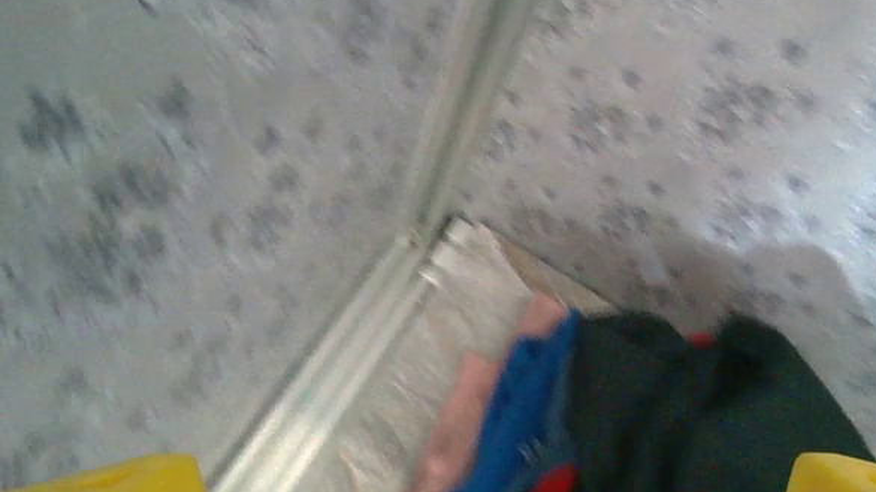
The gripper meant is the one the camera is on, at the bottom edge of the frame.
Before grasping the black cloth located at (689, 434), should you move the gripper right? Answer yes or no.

Yes.

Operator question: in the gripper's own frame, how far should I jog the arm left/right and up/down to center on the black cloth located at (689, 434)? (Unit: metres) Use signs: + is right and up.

[0.102, -0.136]

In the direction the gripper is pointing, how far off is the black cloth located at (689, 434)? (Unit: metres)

0.167

